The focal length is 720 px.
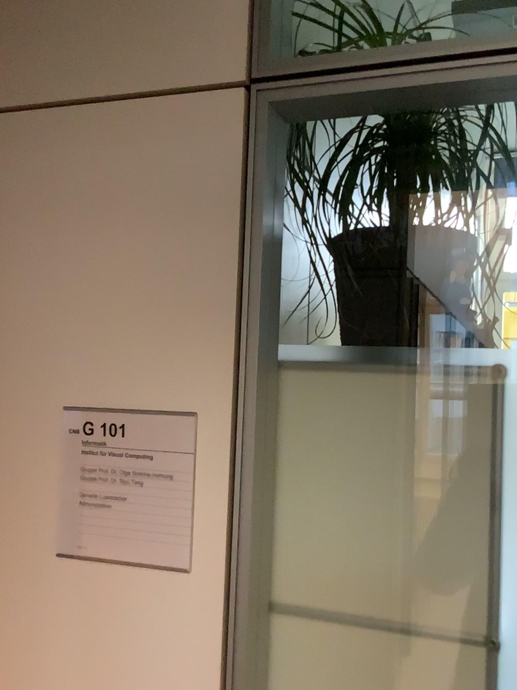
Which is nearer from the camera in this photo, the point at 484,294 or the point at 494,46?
the point at 494,46

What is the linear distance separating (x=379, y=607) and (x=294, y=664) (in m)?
0.15

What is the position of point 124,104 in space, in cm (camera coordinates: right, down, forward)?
(-19, -35, 106)

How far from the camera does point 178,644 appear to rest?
0.97m

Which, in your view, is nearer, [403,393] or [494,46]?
[494,46]

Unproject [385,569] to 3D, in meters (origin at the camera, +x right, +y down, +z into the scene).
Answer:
(0.18, 0.31, 0.99)

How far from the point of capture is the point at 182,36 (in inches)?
40.4

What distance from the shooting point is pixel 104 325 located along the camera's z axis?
105cm

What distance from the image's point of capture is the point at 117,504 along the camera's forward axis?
1016mm

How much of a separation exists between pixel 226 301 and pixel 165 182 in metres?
0.20

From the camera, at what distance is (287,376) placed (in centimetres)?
106

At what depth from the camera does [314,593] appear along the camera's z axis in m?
1.02

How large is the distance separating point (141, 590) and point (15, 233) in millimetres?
563

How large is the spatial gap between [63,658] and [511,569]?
64cm

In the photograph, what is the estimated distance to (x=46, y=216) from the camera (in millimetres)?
1094

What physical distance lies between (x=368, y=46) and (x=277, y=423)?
21.8 inches

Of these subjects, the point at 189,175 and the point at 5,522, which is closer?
the point at 189,175

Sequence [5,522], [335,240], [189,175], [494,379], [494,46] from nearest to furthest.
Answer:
[494,46] → [494,379] → [189,175] → [5,522] → [335,240]

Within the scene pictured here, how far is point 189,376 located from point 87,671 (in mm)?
442

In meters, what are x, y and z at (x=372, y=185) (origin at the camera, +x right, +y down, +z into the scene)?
(0.19, -0.26, 1.19)

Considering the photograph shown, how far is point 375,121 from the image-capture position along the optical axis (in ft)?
4.00

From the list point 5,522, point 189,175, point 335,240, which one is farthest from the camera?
point 335,240

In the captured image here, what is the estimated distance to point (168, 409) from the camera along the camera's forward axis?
39.3 inches
